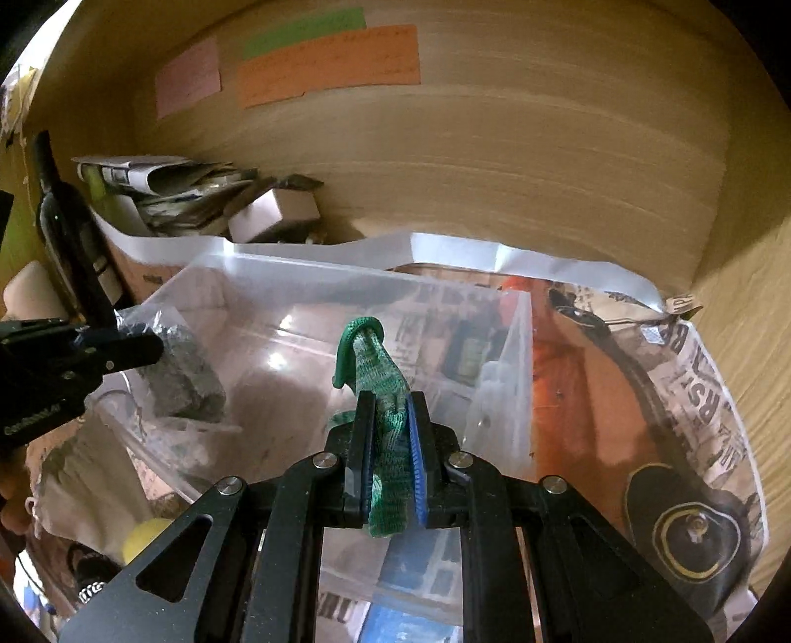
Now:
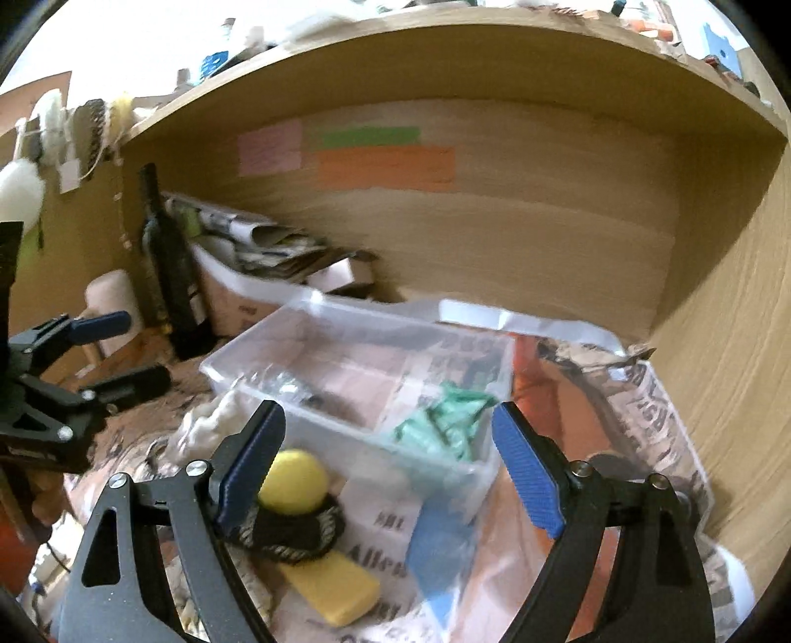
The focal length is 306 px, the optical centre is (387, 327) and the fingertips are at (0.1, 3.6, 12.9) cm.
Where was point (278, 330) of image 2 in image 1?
[187, 298]
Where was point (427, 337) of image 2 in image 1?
[391, 289]
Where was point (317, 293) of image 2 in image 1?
[228, 242]
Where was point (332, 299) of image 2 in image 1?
[252, 250]
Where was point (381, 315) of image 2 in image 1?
[319, 265]
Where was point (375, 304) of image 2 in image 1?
[316, 249]
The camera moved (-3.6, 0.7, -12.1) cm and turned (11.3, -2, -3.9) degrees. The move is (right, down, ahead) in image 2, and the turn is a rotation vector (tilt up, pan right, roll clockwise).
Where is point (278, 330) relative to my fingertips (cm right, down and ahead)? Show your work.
Same point in image 1: (187, 298)
Lens distortion: too large to triangulate
Depth ≈ 33.5 cm
Right of the camera ≈ -12.5 cm
Down from the camera ≈ 0.3 cm
From the fingertips = (right, down, depth) − fingertips = (-12.5, 0.3, 33.5) − (0.1, 3.6, 12.9) = (-12.6, -3.3, 20.6) cm
Is that point where the fingertips would close? no
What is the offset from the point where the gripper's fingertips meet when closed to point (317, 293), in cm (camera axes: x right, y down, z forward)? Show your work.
Same point in image 1: (228, 242)
Lens distortion: too large to triangulate
Depth ≈ 36.0 cm
Right of the camera ≈ -8.5 cm
Down from the camera ≈ -4.1 cm
From the fingertips = (right, down, depth) − fingertips = (-8.5, -4.1, 36.0) − (0.1, 3.6, 12.9) = (-8.6, -7.7, 23.1) cm
Is that point where the fingertips would close? no
